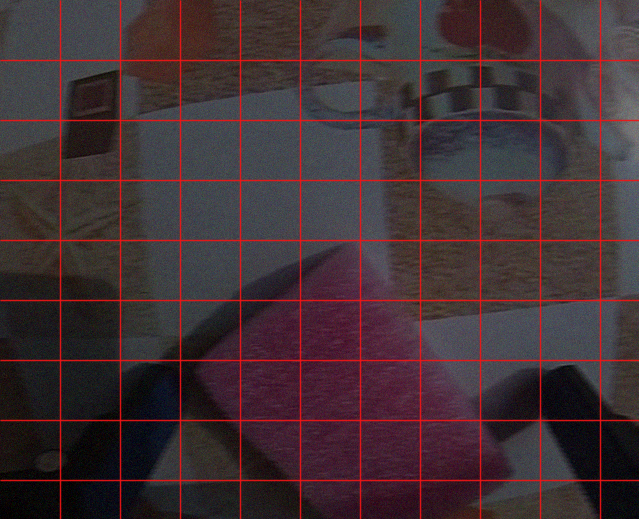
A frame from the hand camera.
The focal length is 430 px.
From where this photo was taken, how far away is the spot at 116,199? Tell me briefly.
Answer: Depth: 110 mm.
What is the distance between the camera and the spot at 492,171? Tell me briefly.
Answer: It's 100 mm away.
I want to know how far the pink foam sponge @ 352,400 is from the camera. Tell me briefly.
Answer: 87 mm from the camera.
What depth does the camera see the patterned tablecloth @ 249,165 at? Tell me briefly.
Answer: The camera is 106 mm from the patterned tablecloth @ 249,165.
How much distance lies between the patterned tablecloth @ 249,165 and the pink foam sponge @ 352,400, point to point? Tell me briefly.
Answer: ~62 mm
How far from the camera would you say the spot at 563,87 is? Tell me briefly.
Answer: Estimated at 95 mm.
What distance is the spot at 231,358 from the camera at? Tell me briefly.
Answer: Maybe 89 mm.
